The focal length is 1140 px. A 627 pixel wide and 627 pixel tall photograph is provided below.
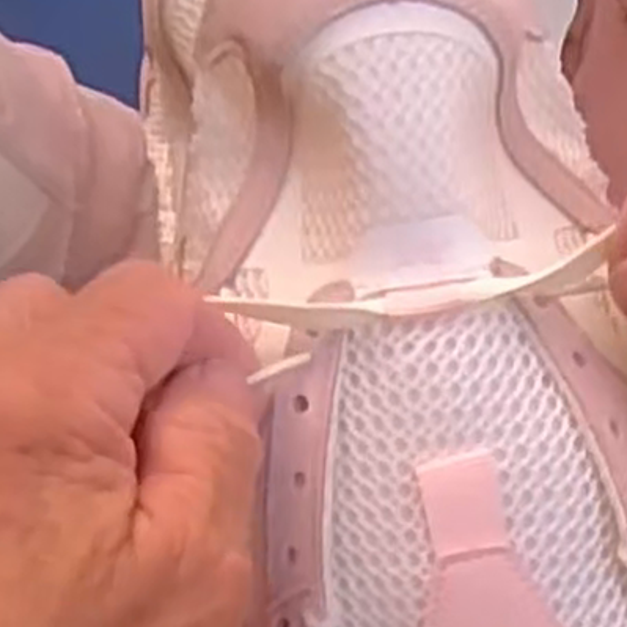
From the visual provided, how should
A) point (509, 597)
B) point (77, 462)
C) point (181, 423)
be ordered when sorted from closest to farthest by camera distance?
1. point (77, 462)
2. point (181, 423)
3. point (509, 597)

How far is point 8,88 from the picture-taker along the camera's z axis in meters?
0.433

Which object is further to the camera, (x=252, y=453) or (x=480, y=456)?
(x=480, y=456)

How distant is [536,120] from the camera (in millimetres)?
269

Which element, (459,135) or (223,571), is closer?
(223,571)

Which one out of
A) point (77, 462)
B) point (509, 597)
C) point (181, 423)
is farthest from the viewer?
point (509, 597)

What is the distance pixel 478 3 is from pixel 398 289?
59 millimetres

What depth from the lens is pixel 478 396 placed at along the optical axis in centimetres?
22.9

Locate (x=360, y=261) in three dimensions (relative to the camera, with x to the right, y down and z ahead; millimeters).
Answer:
(10, -10, 236)

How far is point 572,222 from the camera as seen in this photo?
0.853ft

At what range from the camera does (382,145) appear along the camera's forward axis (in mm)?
228

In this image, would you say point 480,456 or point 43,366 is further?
point 480,456

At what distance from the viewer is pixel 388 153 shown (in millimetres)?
228

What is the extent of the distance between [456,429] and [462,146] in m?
0.058

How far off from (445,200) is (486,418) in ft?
0.146

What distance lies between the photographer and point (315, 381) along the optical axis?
0.778 ft

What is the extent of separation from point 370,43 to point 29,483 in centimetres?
10.8

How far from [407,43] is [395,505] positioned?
9.1cm

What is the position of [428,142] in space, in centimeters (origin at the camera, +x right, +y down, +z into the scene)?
(2.3, -3.3, 22.8)

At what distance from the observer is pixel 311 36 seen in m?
0.229

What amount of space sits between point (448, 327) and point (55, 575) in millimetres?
97

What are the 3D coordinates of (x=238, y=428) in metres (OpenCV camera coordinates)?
(-0.013, 0.020, 0.203)

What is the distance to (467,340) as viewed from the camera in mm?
231
